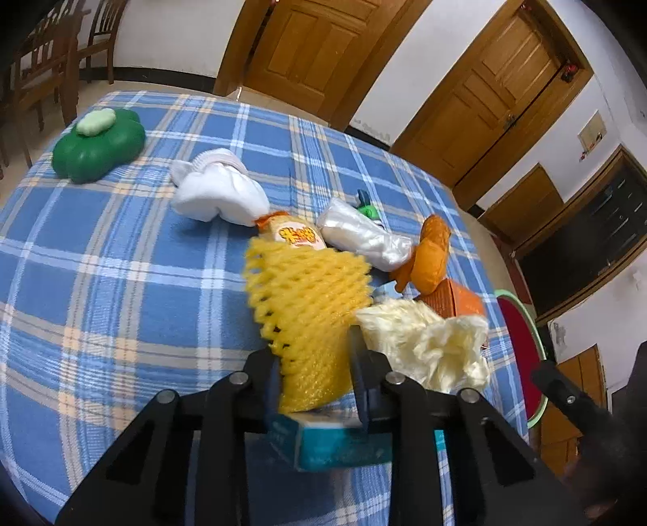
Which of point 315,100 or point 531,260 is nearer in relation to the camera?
point 315,100

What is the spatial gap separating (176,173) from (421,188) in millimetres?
325

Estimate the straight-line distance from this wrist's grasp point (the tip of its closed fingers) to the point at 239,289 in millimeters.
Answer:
54

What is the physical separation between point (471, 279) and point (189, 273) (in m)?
0.298

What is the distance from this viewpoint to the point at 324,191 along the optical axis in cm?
22.9

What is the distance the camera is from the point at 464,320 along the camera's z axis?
3.63 inches

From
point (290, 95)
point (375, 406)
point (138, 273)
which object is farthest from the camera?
point (290, 95)

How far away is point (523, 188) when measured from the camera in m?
1.624

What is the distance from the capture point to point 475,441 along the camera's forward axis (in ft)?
0.146

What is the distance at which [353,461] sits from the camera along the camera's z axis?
72 millimetres

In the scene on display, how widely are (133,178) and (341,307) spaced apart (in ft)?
0.600

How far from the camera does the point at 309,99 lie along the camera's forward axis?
1.562m

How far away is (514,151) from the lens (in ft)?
4.662

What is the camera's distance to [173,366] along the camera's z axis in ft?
0.340

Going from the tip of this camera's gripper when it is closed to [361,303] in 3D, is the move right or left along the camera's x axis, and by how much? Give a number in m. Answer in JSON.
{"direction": "right", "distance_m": 0.020}

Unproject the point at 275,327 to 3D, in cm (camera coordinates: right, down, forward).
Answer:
(-1.8, 2.3, 9.3)

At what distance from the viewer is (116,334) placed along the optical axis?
0.096 m

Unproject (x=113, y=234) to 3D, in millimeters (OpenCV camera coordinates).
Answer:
(-135, -22, 120)

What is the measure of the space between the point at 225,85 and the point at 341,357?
1868 millimetres

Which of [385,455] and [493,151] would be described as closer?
[385,455]

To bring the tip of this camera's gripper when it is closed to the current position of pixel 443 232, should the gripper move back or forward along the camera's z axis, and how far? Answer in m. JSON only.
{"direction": "forward", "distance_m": 0.026}

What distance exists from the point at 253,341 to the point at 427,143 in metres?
2.161

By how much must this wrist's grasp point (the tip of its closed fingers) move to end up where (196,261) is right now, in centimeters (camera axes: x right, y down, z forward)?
(-7.6, -3.9, 0.9)

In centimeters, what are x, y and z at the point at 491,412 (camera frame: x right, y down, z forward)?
(5.3, 4.5, 5.4)

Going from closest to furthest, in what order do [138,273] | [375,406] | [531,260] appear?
[375,406] < [138,273] < [531,260]

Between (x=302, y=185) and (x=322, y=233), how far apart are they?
0.070m

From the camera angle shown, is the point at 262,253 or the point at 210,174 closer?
the point at 262,253
